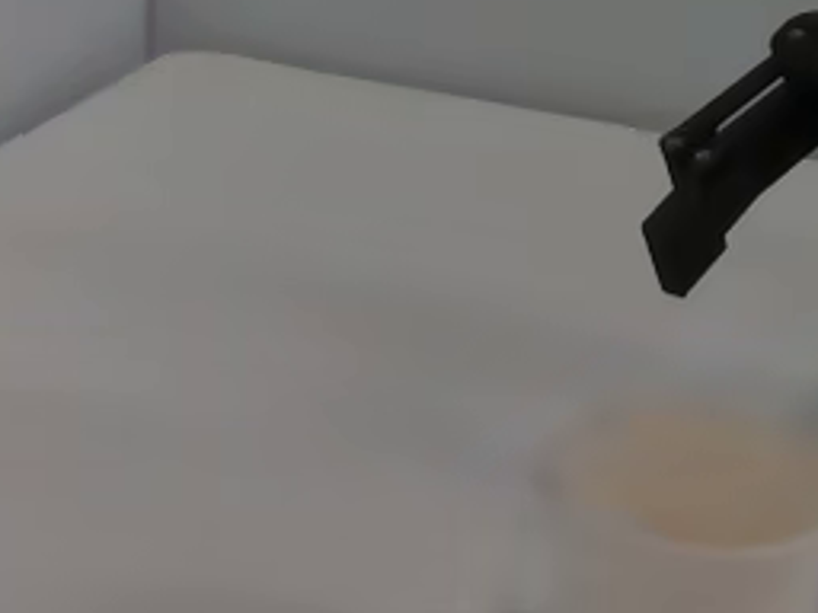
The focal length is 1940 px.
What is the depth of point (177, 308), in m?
0.70
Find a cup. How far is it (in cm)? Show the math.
Position in the image: (691, 601)
Edges: (557, 611), (813, 611)
Size in the image = 813 - 557 = 256 px
Real size ~ 6.0 cm
Distance = focal length * real size / size in the image = 1940 * 6.0 / 256 = 45.5 cm
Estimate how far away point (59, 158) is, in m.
0.82
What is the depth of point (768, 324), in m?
0.76
